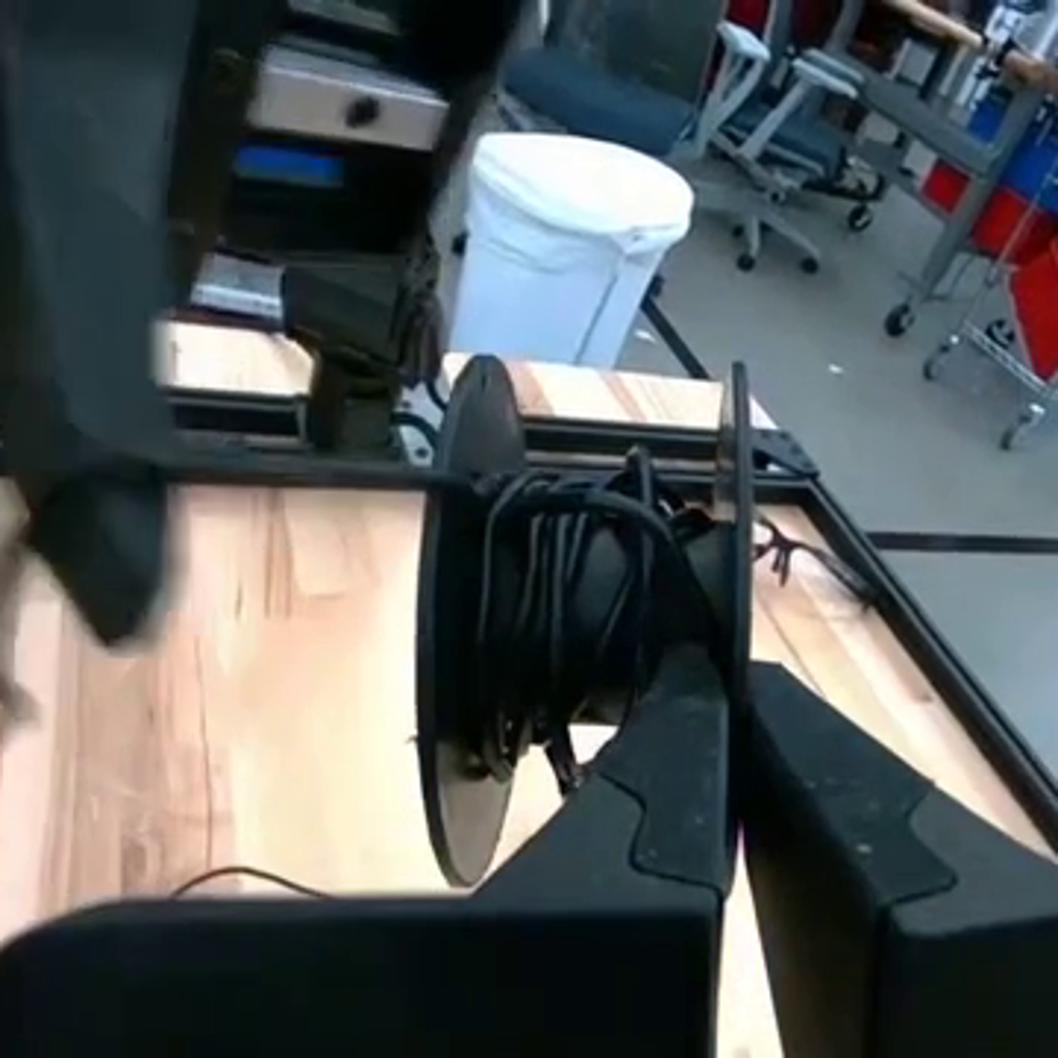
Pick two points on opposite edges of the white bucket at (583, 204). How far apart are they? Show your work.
Real span ≈ 37.0 cm
Edges: (468, 238), (660, 262)
Span in pixels = √((660 - 468)² + (262 - 238)²) = 193 px
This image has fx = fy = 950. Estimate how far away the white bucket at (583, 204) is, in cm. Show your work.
Depth = focal length × real span / span in pixels = 950 × 37.0 / 193 = 182.1 cm
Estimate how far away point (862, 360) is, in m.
3.284
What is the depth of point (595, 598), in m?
0.126
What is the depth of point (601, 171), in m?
1.844
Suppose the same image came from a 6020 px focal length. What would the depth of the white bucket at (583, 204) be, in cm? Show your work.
Depth = focal length × real span / span in pixels = 6020 × 37.0 / 193 = 1154.1 cm
